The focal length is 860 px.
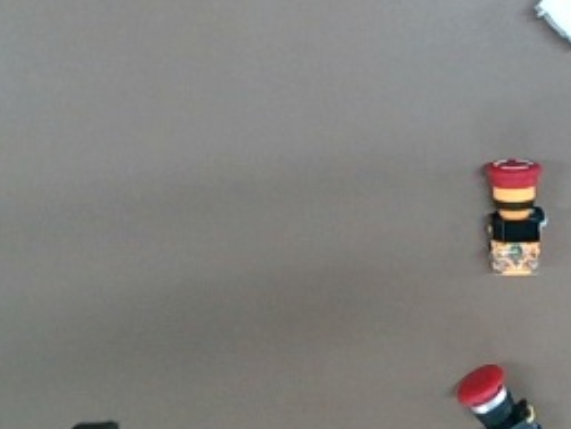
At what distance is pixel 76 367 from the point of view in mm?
684

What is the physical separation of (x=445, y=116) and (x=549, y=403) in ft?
0.739

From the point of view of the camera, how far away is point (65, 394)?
2.263 ft

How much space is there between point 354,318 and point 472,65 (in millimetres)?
203

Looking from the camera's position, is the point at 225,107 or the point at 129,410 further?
the point at 129,410

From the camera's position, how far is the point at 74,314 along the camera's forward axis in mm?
676

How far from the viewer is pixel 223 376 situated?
0.666m

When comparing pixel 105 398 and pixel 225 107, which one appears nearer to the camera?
pixel 225 107

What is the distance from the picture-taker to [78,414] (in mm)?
691

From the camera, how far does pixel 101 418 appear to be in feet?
2.259

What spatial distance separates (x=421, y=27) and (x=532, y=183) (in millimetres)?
134

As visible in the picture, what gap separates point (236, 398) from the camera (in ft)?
2.189

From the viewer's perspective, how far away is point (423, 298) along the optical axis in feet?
2.060

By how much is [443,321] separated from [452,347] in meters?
0.021

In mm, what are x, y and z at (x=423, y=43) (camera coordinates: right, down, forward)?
(96, -120, 592)

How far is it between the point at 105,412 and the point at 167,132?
216 millimetres

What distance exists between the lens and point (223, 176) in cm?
63.6

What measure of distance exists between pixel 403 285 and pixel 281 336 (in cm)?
9.8

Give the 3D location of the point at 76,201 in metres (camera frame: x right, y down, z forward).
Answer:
(-0.148, -0.011, 0.659)

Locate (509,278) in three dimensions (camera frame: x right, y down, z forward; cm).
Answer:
(16.2, 4.7, 61.4)
